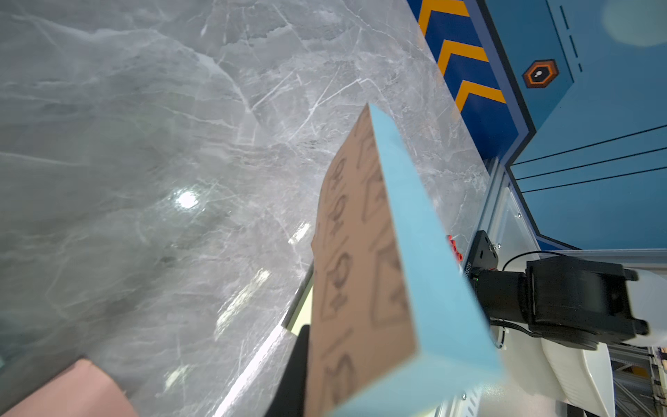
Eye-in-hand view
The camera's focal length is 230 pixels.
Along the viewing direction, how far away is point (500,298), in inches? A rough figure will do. 12 inches or so.
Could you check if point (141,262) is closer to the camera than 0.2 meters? Yes.
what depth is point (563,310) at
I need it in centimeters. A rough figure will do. 25 centimeters or so.
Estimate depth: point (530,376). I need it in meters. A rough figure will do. It's about 0.45 meters away.
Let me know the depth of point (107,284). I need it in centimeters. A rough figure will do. 13 centimeters, roughly.
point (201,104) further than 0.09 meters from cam Yes.
